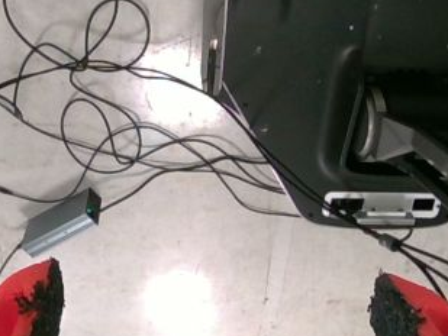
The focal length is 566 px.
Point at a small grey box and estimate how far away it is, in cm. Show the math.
Pixel: (60, 223)
Edges: (20, 244), (100, 200)
Size in the image = √((100 − 20)² + (244 − 200)²) = 91 px
Physical size ≈ 22.6 cm
Depth = focal length × physical size ÷ size in the image = 566 × 22.6 ÷ 91 = 140.6 cm
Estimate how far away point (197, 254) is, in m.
1.55
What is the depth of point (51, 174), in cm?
138.0
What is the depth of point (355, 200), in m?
1.01
